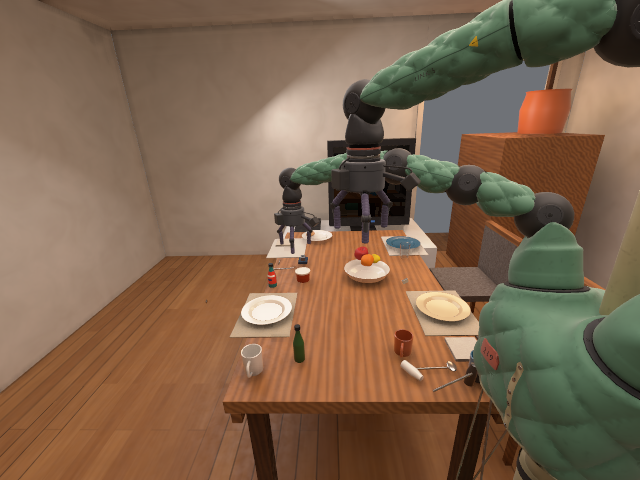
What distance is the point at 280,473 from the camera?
152.1 cm

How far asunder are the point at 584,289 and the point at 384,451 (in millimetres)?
1421

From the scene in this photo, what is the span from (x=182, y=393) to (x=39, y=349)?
133.0cm

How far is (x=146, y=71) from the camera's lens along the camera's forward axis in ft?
10.823

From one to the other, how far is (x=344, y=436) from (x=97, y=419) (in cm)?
152.0

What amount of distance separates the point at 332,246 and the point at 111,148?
263.8 cm

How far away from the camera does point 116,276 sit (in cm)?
318.2

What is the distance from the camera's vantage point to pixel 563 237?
66.0cm

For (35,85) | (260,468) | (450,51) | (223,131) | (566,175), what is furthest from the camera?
(223,131)

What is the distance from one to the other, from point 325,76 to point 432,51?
3.251 metres

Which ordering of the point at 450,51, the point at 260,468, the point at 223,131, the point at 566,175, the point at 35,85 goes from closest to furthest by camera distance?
1. the point at 450,51
2. the point at 260,468
3. the point at 35,85
4. the point at 566,175
5. the point at 223,131

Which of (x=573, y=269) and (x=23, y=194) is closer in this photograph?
(x=573, y=269)

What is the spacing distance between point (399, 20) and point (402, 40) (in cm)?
18.2

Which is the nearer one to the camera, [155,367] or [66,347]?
[155,367]

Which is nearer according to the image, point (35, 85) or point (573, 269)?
point (573, 269)

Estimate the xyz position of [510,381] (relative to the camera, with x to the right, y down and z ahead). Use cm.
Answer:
(39.5, 29.4, 61.8)

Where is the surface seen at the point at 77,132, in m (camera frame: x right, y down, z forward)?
(-2.220, -0.984, 2.727)

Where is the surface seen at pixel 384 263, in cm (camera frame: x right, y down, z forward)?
(41.6, 15.2, 192.1)

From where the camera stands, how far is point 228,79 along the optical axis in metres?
3.305

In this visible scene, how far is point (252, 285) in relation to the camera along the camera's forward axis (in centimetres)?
330.7

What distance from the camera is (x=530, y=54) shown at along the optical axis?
0.345 m

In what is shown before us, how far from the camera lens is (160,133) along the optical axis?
353.7 centimetres

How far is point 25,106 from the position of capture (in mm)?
2265
